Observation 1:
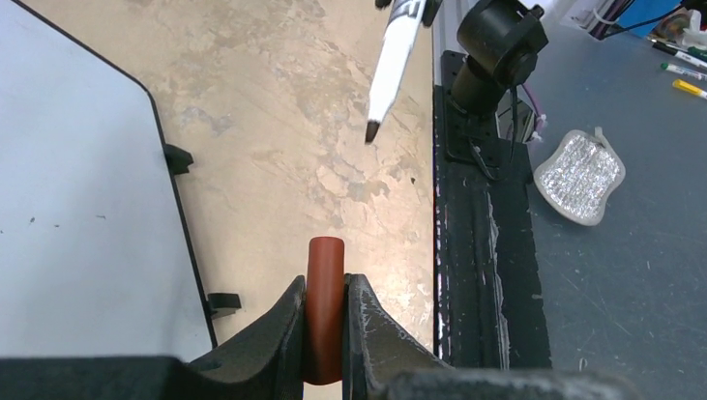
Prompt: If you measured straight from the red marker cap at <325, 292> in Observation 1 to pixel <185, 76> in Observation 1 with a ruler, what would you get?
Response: approx. 44.9 centimetres

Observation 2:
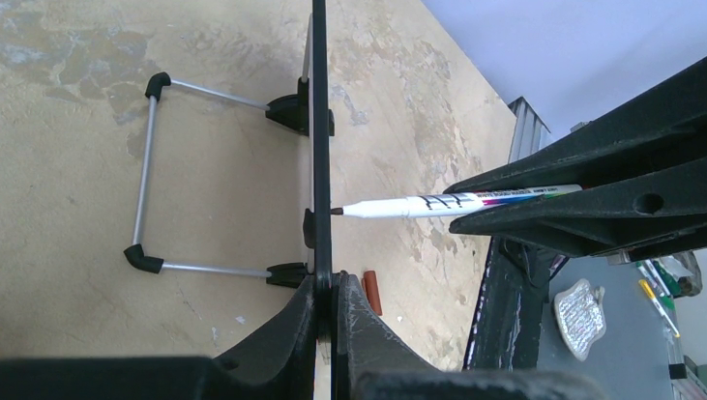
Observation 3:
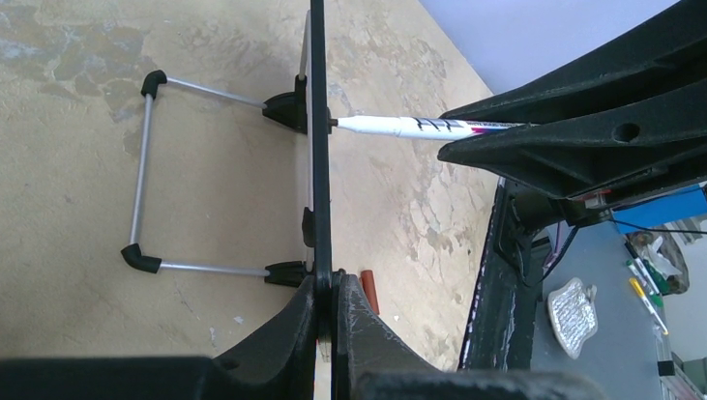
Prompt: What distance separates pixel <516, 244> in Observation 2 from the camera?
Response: approx. 57.8 centimetres

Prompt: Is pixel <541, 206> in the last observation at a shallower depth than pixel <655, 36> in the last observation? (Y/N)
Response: N

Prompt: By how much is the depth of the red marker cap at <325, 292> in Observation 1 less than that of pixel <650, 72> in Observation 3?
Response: 5.8 centimetres

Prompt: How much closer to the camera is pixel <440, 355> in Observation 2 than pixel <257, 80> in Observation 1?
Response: 9.1 centimetres

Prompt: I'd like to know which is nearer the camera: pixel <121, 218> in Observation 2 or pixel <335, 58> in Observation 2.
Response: pixel <121, 218> in Observation 2

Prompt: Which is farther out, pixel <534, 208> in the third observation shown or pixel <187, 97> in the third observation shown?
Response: pixel <534, 208> in the third observation shown

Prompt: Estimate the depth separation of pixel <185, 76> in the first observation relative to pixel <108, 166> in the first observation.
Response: approx. 17.6 centimetres

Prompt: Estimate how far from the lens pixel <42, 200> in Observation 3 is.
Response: approx. 25.1 centimetres

